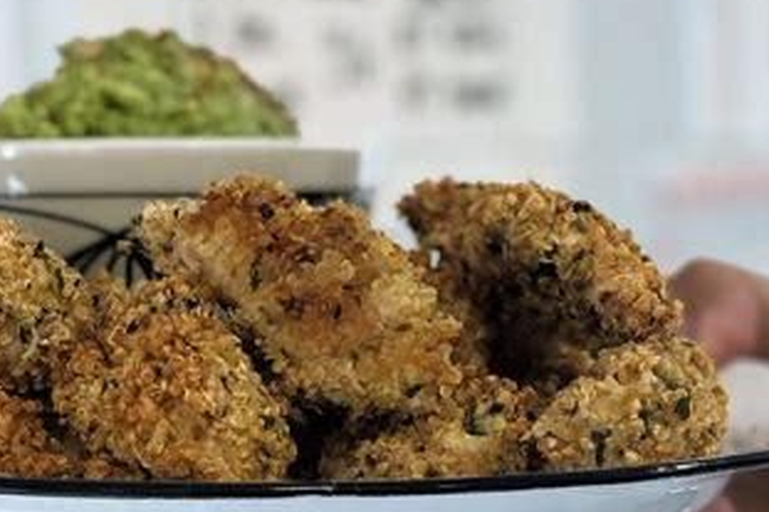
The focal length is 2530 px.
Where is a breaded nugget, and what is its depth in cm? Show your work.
Position in the image: (312, 295)
Edge pixels: (154, 204), (453, 387)
Apparent span = √((453 - 154)² + (387 - 204)²) = 351 px
Physical span ≈ 6.2 cm
Distance from the camera = focal length · physical span / apparent span = 2530 · 6.2 / 351 = 44.7 cm
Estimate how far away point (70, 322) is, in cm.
45.4
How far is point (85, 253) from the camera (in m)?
0.497
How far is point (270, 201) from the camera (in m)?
0.451
